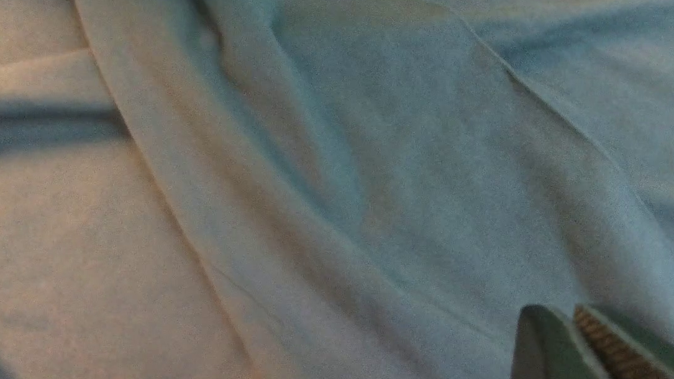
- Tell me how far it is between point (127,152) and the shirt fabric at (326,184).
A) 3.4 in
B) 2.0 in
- A)
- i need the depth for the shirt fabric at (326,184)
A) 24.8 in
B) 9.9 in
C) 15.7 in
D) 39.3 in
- B)
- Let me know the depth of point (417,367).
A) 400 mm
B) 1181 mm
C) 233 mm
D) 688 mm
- C)
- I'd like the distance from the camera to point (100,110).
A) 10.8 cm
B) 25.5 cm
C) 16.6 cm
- B)
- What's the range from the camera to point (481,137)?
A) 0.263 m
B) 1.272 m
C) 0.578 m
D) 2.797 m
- A)
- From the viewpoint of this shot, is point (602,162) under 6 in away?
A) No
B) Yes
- A)
